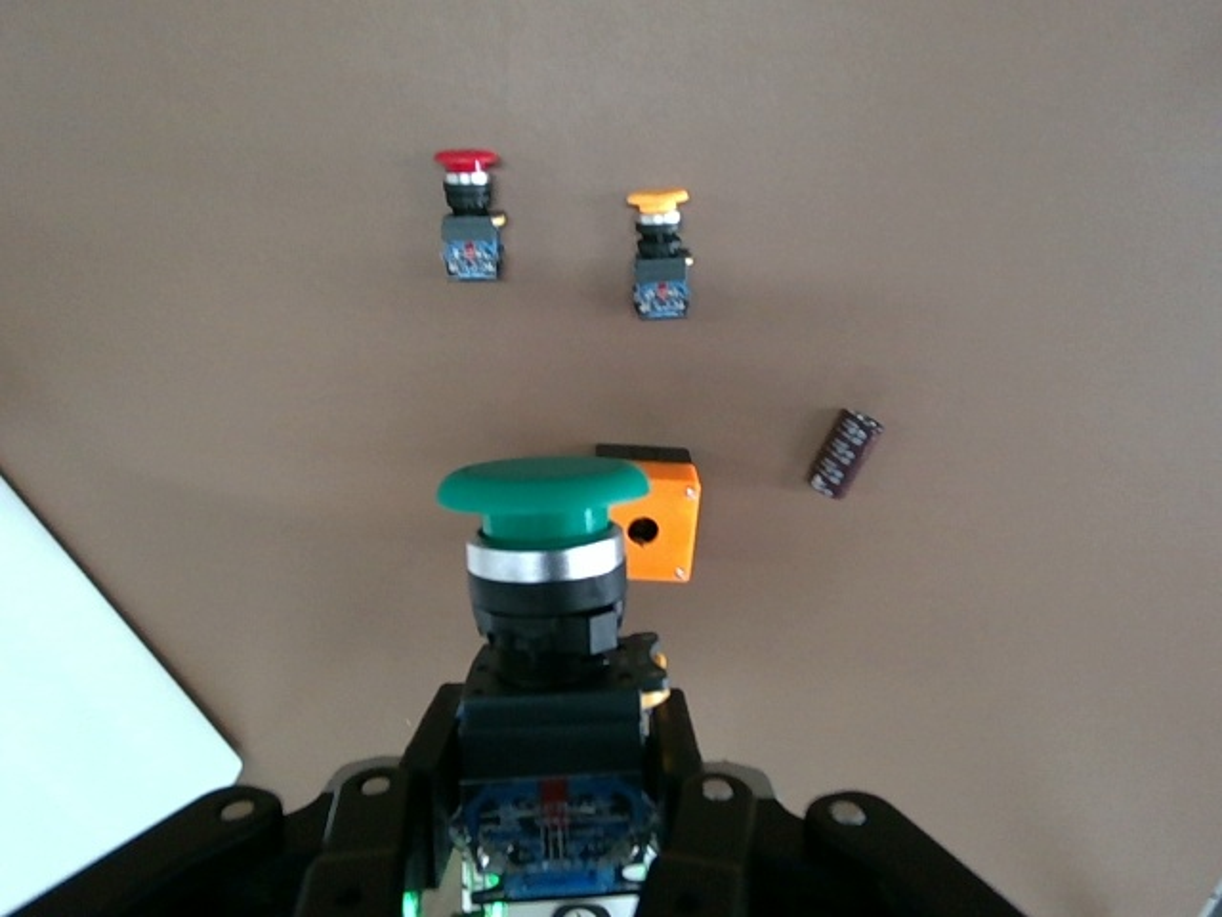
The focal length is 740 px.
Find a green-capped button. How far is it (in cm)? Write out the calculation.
Pixel: (531, 501)
Endpoints: (450, 508), (638, 497)
Apparent size = sqrt((638 - 450)^2 + (508 - 497)^2) = 188 px
Physical size ≈ 3.5 cm
Distance = focal length * physical size / apparent size = 740 * 3.5 / 188 = 13.8 cm
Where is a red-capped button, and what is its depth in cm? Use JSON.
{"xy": [461, 161], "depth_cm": 44.6}
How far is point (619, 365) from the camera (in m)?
0.53
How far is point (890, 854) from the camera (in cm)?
9.9
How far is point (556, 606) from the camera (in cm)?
13.3
